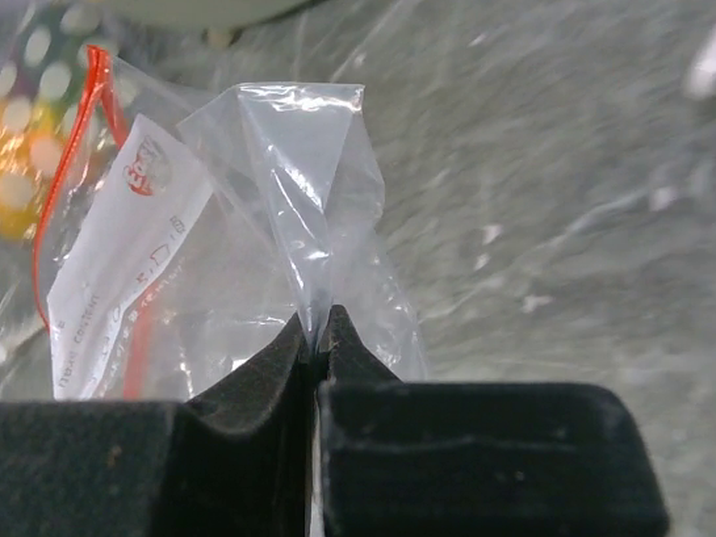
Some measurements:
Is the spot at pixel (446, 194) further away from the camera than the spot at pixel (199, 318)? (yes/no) yes
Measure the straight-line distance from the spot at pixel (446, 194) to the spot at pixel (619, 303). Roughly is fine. 102 millimeters
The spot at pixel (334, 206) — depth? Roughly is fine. Its depth is about 198 millimeters.
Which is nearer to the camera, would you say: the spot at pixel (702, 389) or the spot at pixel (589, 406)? Going with the spot at pixel (589, 406).
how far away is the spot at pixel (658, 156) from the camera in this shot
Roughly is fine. Estimated at 238 millimeters.
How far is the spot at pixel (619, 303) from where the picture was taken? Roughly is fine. Around 234 millimeters.
